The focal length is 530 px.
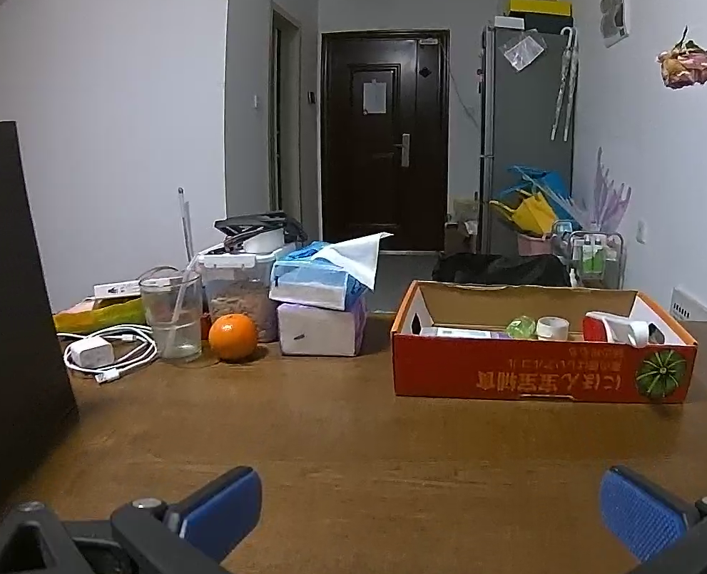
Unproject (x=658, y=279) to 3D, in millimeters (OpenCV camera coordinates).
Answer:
(1112, -49, 1741)

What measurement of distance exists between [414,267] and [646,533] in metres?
4.390

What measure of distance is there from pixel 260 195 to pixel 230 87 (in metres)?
0.883

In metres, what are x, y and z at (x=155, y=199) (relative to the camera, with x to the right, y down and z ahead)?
(-1.165, -0.525, 2.962)

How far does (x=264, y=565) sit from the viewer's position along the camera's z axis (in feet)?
1.062

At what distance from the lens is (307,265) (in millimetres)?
660

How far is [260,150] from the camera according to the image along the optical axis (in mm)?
3520

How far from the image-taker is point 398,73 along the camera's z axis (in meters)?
4.711

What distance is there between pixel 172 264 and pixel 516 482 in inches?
115.27

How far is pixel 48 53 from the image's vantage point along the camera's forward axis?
2.819m

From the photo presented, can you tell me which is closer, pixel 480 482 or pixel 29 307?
pixel 480 482

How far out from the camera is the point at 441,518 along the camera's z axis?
363 mm

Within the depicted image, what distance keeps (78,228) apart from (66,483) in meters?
3.086

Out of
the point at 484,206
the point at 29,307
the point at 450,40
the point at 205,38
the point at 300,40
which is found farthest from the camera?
the point at 450,40

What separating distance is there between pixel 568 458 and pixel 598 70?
2.611 meters

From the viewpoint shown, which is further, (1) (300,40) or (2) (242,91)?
(1) (300,40)

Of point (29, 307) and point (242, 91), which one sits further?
point (242, 91)

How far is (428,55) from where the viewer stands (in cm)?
462.8

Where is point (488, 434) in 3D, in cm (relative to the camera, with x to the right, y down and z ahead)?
(12.5, 13.8, 47.5)

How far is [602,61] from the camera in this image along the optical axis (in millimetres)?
2366

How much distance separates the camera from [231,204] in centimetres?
303.6

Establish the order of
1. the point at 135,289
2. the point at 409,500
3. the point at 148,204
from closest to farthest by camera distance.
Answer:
the point at 409,500 → the point at 135,289 → the point at 148,204

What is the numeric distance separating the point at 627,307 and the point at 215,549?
0.730 meters
